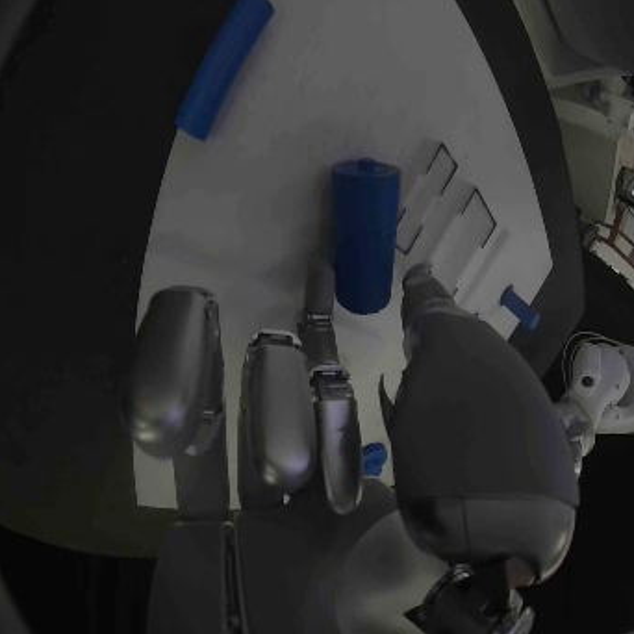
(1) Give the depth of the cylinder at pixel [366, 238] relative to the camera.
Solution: 11.0 cm
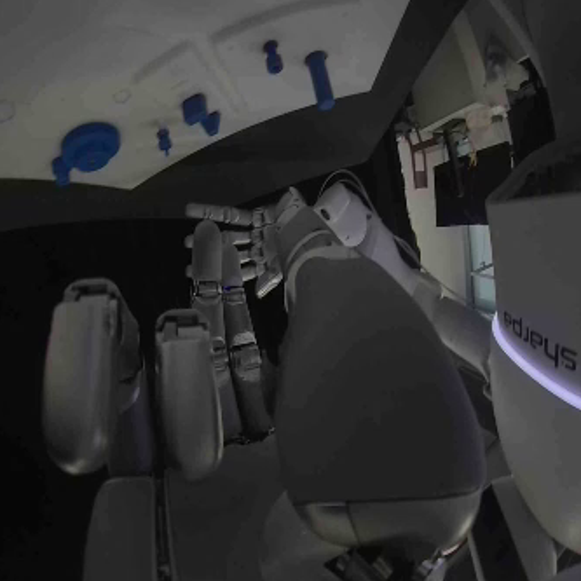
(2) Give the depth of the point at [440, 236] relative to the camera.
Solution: 253.7 cm
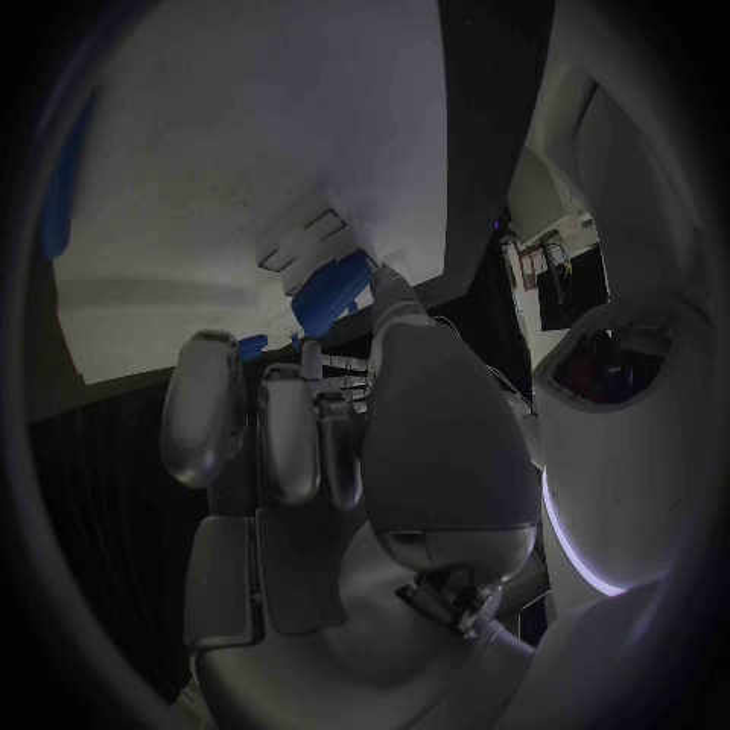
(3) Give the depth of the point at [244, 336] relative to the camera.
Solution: 26.0 cm
